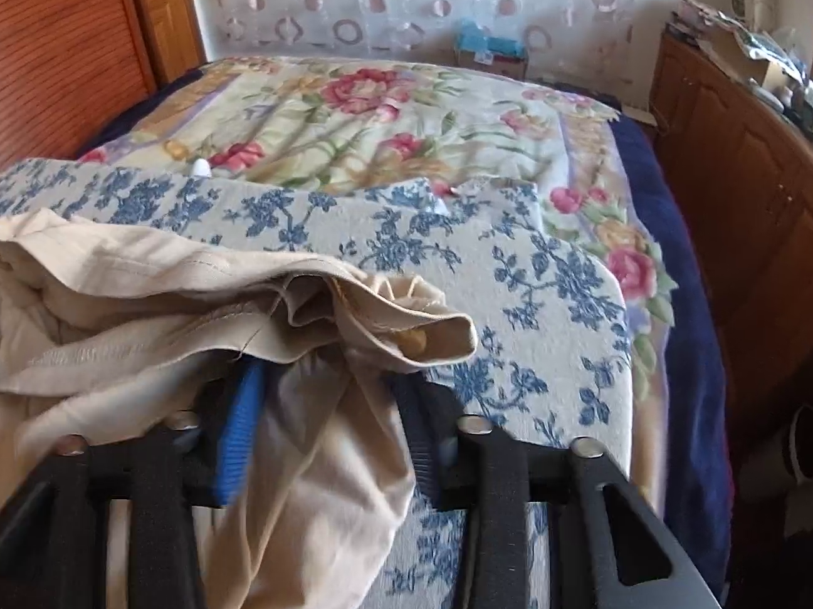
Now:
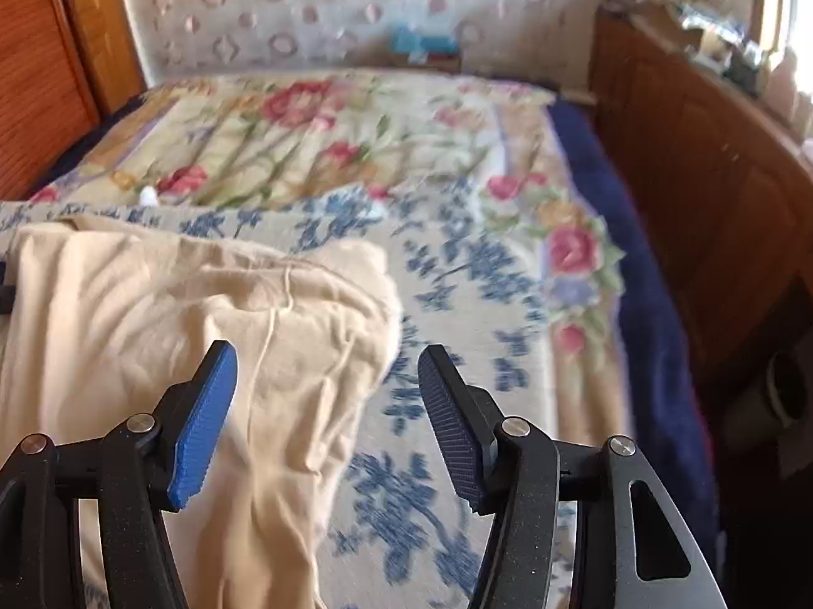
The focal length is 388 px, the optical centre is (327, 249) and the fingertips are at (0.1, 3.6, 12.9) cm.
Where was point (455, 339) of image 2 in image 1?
[542, 363]
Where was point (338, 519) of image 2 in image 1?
[398, 554]
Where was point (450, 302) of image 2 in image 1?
[538, 321]
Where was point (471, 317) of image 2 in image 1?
[558, 340]
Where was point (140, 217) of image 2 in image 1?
[197, 187]
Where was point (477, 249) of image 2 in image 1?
[566, 265]
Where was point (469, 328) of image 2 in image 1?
[557, 352]
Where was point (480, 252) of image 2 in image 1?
[569, 268]
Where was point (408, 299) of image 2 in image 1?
[496, 312]
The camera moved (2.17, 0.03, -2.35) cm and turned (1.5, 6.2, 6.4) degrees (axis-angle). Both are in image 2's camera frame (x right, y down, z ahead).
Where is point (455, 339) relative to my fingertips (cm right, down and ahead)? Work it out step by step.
Match in image 1: (542, 363)
Lens distortion: too large to triangulate
Depth by eye ≈ 18.1 cm
Right of the camera ≈ 6.4 cm
Down from the camera ≈ 4.5 cm
Offset = (right, down, depth) - fingertips = (6.4, 4.5, 18.1) - (0.1, 3.6, 12.9) = (6.3, 0.9, 5.2) cm
Would the fingertips close on that exact spot? no
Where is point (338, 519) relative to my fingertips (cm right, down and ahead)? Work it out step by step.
Match in image 1: (398, 554)
Lens distortion: too large to triangulate
Depth by eye ≈ 12.7 cm
Right of the camera ≈ 0.4 cm
Down from the camera ≈ 10.8 cm
Offset = (right, down, depth) - fingertips = (0.4, 10.8, 12.7) - (0.1, 3.6, 12.9) = (0.3, 7.2, -0.2) cm
Would the fingertips close on that exact spot? no
